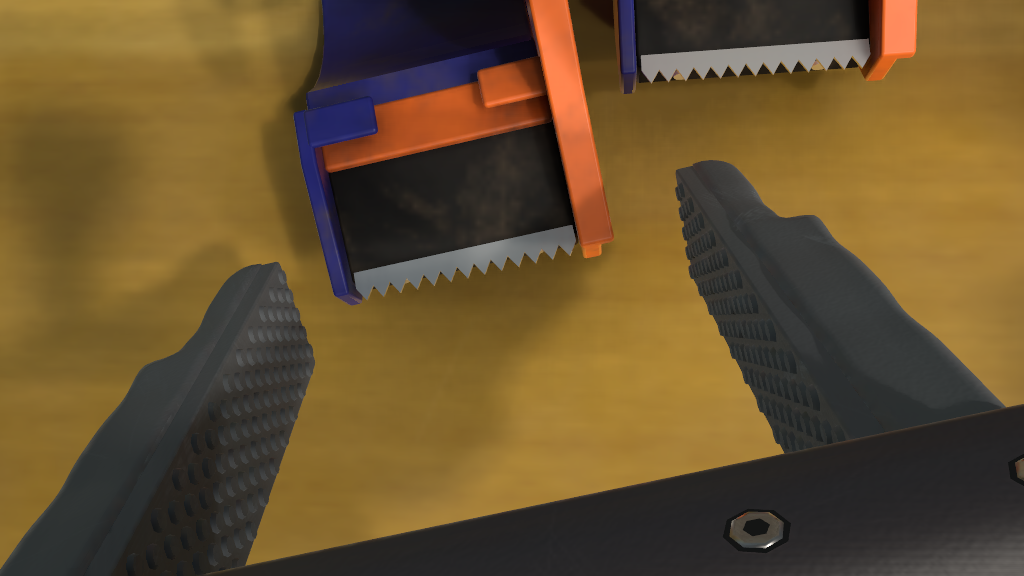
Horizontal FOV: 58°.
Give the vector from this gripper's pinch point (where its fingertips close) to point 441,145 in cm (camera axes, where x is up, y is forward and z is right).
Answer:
(2.8, 2.3, -1.1)

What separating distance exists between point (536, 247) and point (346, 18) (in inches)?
3.62

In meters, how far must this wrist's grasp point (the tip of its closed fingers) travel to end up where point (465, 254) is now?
0.03

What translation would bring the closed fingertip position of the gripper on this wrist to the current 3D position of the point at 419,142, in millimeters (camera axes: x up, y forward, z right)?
(29, 23, -16)

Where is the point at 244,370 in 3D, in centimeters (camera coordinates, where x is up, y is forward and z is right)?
(-1.4, 15.2, -4.4)

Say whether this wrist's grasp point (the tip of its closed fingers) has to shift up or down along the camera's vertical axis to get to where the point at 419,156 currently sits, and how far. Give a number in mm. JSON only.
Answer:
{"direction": "up", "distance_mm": 26}

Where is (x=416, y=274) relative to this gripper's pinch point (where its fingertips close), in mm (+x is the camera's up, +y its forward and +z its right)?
(-1, 25, -17)

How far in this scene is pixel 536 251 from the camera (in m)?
0.21

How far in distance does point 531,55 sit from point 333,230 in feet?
0.20

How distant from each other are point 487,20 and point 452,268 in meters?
0.07

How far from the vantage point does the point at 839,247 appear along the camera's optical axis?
0.13 meters

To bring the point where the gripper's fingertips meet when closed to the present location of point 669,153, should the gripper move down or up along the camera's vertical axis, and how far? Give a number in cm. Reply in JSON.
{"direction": "up", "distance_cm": 3.1}

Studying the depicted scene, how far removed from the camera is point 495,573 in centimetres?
7.0

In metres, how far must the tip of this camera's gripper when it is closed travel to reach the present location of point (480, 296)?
0.06

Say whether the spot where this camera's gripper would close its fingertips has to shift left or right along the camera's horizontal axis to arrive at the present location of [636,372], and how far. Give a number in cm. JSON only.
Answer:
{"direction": "right", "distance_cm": 3.6}

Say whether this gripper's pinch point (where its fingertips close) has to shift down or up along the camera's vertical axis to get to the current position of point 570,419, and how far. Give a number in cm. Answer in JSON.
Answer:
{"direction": "down", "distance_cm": 3.7}

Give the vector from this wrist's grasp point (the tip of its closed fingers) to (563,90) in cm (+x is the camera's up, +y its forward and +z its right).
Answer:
(3.8, 0.9, 1.6)

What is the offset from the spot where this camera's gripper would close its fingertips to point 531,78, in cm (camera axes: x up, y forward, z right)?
(4.2, 1.7, 0.9)

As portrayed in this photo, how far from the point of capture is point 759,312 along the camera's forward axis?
0.12m

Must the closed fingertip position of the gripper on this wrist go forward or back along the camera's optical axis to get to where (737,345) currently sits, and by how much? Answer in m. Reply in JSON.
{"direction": "back", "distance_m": 0.037}
